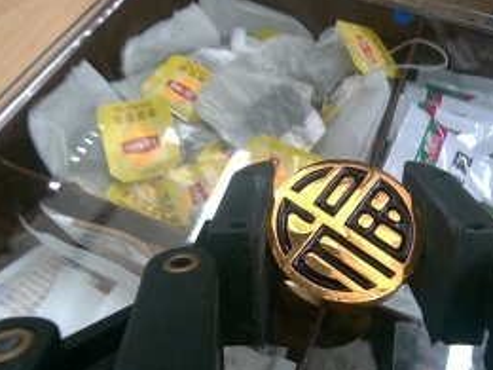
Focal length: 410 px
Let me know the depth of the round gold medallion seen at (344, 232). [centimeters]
9.1 centimetres
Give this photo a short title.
Gripper above a tea bag box
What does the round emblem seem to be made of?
Shiny gold-coloured metal
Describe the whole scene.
A dark gripper is seen over a compartmented box, with a round gold and black emblem between its jaws. The box holds a pile of tea bags with yellow tags on one side and white packets with red and green markings on the other. A light wooden surface shows in the upper left corner.
